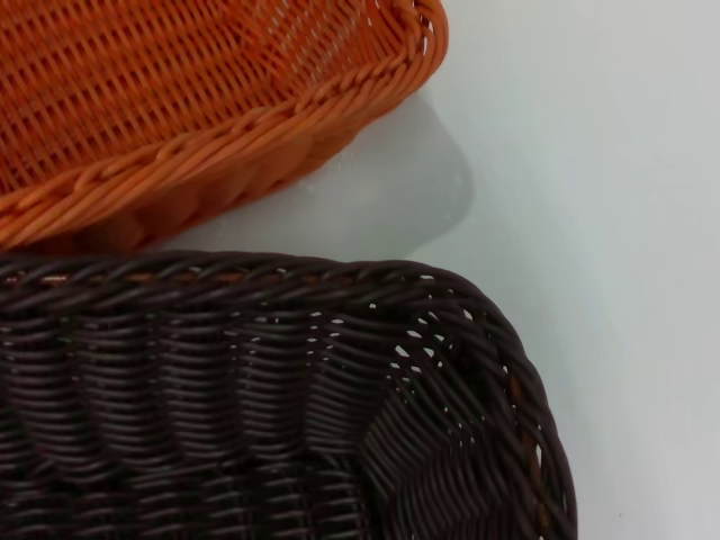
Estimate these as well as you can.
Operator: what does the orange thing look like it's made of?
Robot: it looks like woven strands, probably plastic wicker.
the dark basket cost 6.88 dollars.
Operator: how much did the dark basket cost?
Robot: 6.88 dollars
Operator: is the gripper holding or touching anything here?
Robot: nothing that can be seen
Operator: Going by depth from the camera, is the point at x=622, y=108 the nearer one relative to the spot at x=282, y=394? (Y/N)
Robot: N.
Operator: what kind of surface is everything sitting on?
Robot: a plain white surface
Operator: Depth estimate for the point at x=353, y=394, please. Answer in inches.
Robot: Close to 9 in.
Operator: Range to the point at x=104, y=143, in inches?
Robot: Estimated at 12 in.
